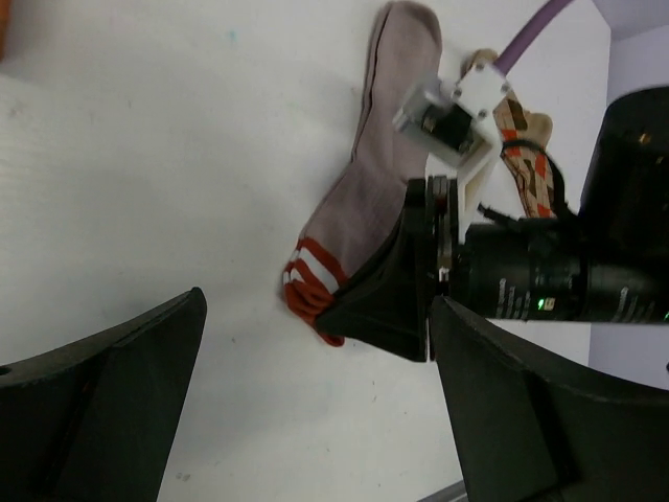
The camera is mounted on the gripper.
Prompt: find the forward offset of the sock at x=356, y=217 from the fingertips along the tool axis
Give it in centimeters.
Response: 14.8 centimeters

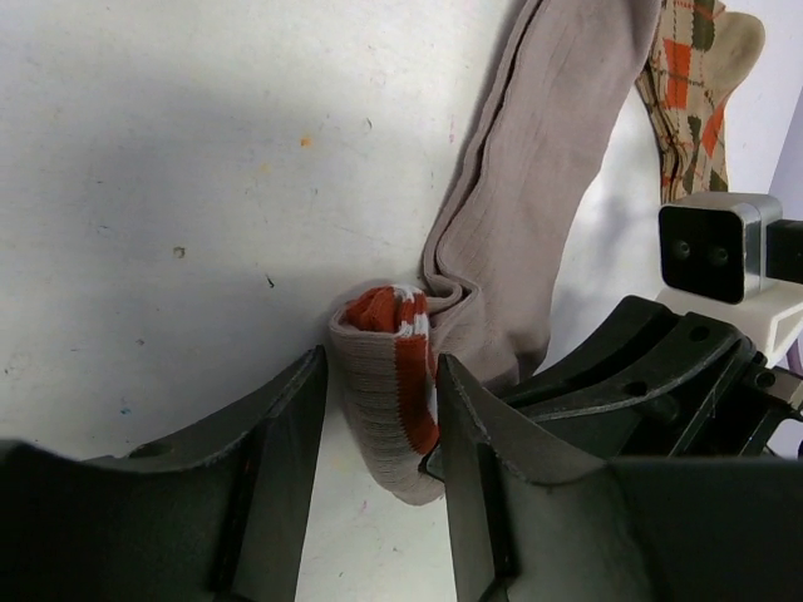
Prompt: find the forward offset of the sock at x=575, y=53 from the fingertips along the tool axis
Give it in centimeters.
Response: 12.7 centimeters

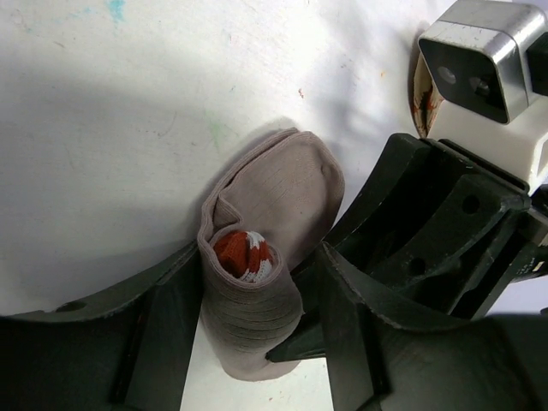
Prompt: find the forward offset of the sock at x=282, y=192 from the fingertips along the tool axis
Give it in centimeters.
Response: 3.4 centimeters

